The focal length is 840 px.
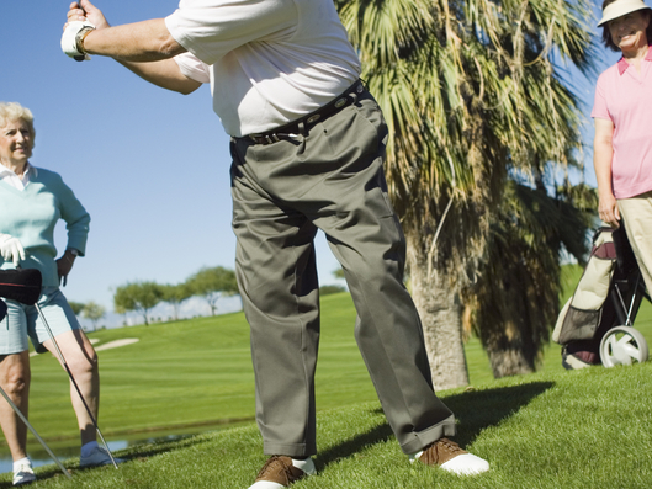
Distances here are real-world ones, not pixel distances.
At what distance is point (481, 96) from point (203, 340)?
106ft

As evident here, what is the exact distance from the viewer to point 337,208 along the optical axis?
2.90m

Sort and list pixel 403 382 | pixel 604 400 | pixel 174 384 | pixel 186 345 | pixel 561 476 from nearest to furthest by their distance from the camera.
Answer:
pixel 561 476, pixel 403 382, pixel 604 400, pixel 174 384, pixel 186 345

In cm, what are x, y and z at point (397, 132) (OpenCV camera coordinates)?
(75, -118, 869)

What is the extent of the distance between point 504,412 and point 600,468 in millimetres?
1225

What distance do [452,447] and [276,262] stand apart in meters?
0.89

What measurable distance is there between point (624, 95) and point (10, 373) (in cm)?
369

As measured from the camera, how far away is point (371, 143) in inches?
114

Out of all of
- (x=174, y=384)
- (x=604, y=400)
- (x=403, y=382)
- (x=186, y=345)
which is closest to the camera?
(x=403, y=382)

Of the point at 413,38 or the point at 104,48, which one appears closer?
the point at 104,48

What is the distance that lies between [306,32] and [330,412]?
11.4ft

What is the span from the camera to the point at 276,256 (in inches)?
121

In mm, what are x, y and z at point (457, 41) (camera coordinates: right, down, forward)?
(1420, -2190, 8871)

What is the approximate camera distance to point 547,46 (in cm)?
913

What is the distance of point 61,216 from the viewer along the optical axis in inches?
192

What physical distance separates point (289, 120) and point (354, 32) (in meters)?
6.35

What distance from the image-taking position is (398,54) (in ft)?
29.8

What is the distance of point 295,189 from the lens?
294 centimetres

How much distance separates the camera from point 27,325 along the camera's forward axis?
4614mm

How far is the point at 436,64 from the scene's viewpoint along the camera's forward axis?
8.90 meters

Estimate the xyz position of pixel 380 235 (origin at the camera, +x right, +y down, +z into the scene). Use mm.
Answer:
(185, -31, 2854)

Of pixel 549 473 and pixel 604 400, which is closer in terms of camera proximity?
pixel 549 473

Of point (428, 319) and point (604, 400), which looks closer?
point (604, 400)
